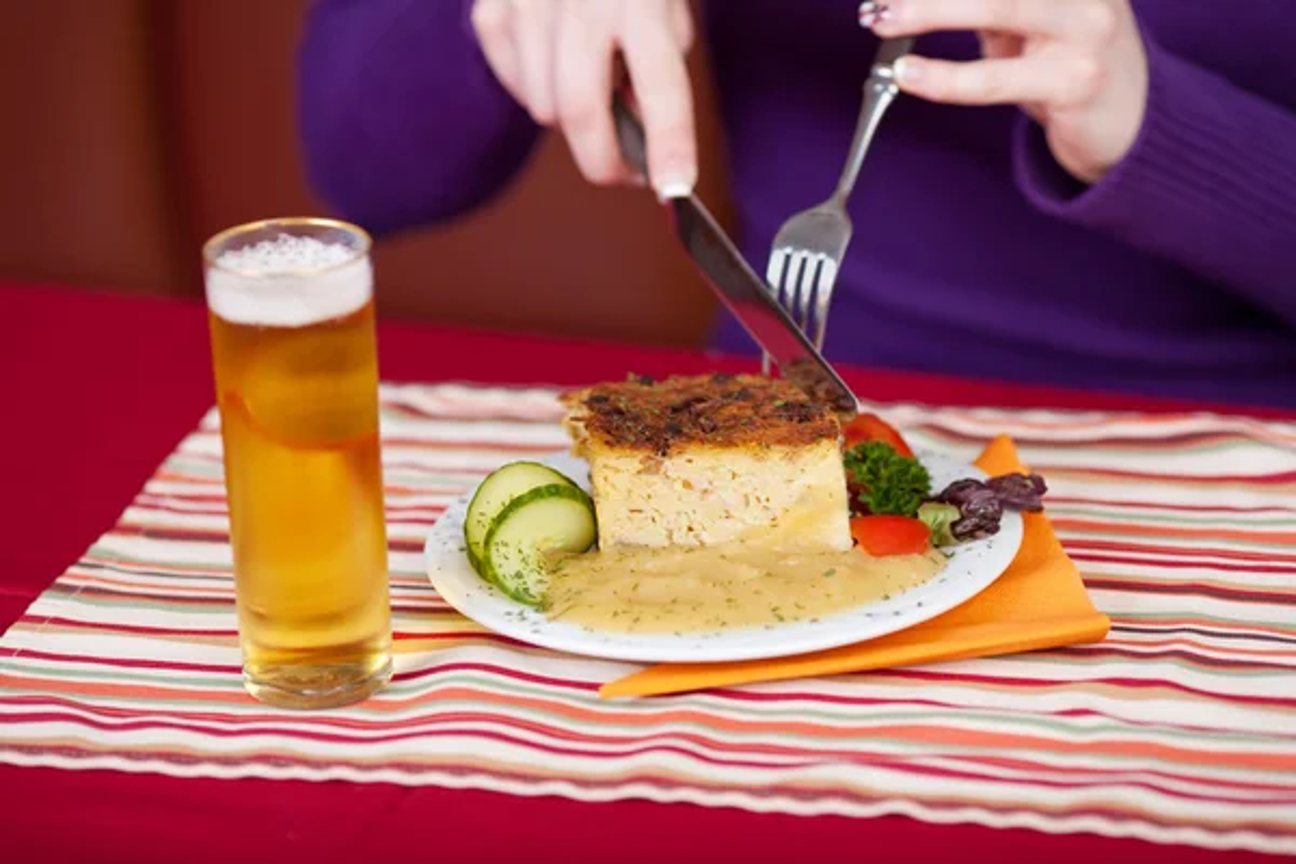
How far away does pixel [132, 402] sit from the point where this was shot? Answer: Roughly 128.5 centimetres.
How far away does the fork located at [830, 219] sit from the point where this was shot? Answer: Roughly 117.2 centimetres.
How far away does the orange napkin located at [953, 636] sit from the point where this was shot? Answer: Roughly 99.5 centimetres.
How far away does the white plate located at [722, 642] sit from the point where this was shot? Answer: Roughly 95.9 centimetres.
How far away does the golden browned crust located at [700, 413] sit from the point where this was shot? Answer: Roughly 106.6 centimetres.
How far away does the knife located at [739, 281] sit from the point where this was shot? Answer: Roughly 107.0 centimetres.
